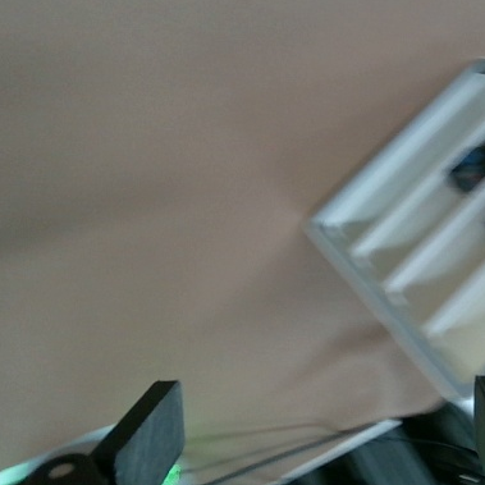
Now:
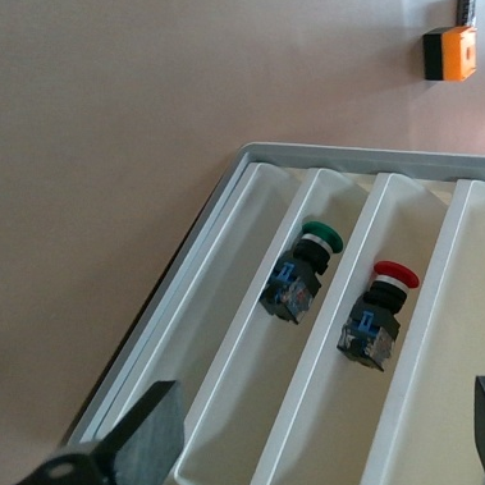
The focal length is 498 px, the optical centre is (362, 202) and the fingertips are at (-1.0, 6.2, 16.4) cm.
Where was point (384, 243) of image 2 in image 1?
out of view
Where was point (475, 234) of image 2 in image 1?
out of view
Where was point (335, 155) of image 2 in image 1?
out of view
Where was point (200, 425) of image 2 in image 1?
[381, 235]
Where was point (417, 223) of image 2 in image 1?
out of view
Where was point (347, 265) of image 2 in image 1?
out of view
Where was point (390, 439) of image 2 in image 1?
[479, 278]
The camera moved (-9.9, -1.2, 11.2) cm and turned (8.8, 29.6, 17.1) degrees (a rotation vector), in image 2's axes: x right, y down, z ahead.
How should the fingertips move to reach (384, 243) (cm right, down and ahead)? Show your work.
Same point in image 1: out of view, so can't triangulate
Depth by eye ≈ 39.2 cm
Right of the camera = (x - centre x) * depth / focal length = (384 - 362) * 39.2 / 498 = 1.7 cm
Down from the camera = (y - centre y) * depth / focal length = (243 - 202) * 39.2 / 498 = 3.2 cm
From the fingertips = (right, down, depth) - fingertips = (1.7, 3.2, 39.2) - (-1.0, 6.2, 16.4) = (2.7, -3.0, 22.8) cm
Would closing now pinch that exact spot? no
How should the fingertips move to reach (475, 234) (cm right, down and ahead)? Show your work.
Same point in image 1: out of view, so can't triangulate
Depth by eye ≈ 35.7 cm
Right of the camera = (x - centre x) * depth / focal length = (475 - 362) * 35.7 / 498 = 8.1 cm
Down from the camera = (y - centre y) * depth / focal length = (234 - 202) * 35.7 / 498 = 2.3 cm
From the fingertips = (right, down, depth) - fingertips = (8.1, 2.3, 35.7) - (-1.0, 6.2, 16.4) = (9.1, -3.9, 19.3) cm
Would closing now pinch that exact spot? no
